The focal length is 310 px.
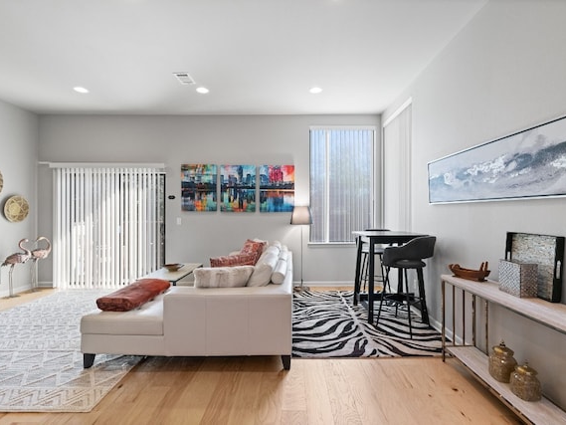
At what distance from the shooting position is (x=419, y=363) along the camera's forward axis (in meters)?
2.58

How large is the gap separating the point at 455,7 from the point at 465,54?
41 centimetres

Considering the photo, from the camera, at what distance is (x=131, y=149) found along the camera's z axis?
5425 millimetres

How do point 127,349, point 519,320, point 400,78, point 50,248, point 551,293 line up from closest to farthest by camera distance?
1. point 551,293
2. point 519,320
3. point 127,349
4. point 400,78
5. point 50,248

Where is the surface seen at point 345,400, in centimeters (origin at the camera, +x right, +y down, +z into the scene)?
(42, 126, 209)

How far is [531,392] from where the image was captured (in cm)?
175

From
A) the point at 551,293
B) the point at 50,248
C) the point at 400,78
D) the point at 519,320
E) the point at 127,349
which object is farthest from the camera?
the point at 50,248

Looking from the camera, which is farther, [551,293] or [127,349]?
[127,349]

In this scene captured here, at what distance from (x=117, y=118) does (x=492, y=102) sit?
17.8 ft

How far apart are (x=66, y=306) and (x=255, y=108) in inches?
153

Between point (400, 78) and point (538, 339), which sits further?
point (400, 78)

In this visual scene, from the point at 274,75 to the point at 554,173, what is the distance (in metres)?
3.01

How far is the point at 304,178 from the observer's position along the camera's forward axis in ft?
17.6

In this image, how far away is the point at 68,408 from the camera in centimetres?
205

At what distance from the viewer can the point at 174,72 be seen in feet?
12.3

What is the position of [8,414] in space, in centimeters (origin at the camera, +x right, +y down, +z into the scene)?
(-173, 127, 202)

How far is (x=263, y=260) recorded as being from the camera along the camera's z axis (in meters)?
3.11

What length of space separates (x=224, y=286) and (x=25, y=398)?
148 cm

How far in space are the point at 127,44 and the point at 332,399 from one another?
11.9 feet

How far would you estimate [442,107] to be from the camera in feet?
10.4

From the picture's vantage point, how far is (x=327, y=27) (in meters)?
2.82

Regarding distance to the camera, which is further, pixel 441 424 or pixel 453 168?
pixel 453 168

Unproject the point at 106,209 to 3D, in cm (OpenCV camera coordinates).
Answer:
(-294, -5, 533)
